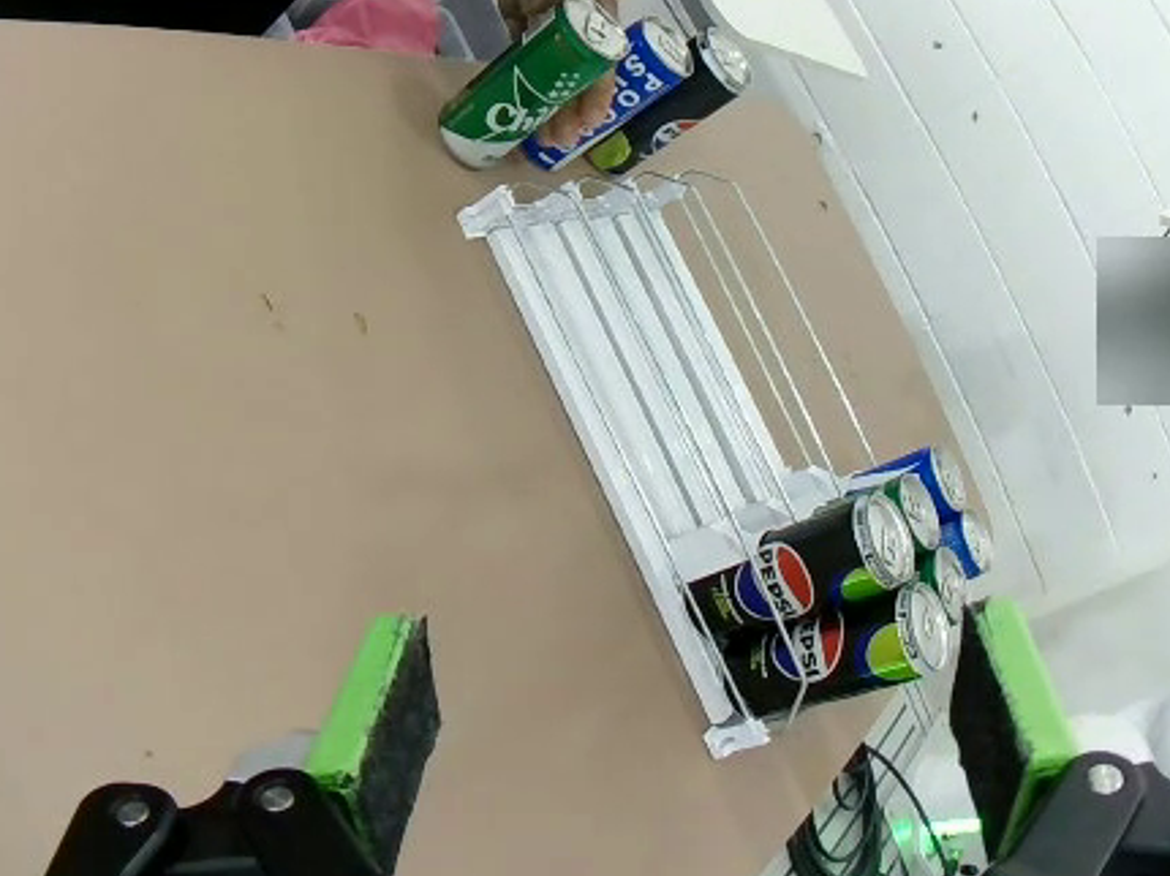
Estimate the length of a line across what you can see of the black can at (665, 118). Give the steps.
Physical size ≈ 13.9 cm
Edges: (611, 173), (738, 46)
Size in pixels = sqrt((738 - 611)^2 + (173 - 46)^2) = 180 px
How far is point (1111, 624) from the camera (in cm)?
180.2
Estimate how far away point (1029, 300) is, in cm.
183.0
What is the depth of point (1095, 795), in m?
0.085
